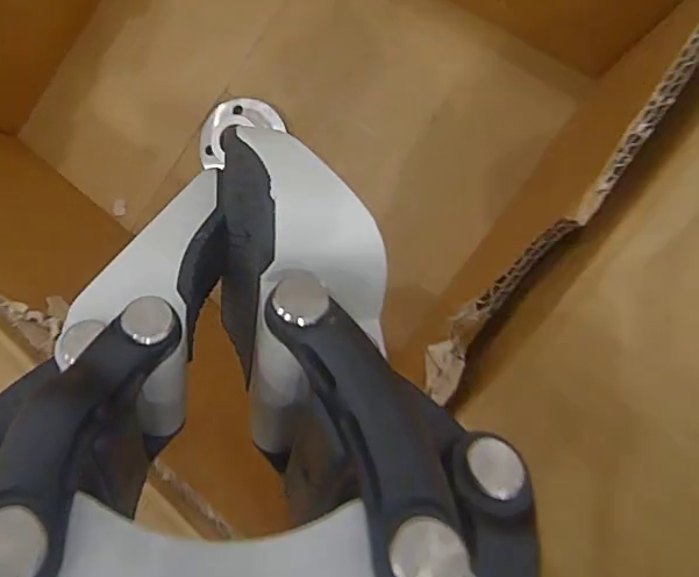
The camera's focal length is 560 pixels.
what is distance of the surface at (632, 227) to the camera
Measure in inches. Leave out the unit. 6.2
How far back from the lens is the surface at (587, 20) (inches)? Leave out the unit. 9.5
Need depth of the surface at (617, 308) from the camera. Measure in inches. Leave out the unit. 6.1
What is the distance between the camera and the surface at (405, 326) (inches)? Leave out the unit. 13.0
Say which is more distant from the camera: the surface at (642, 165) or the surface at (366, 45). surface at (366, 45)
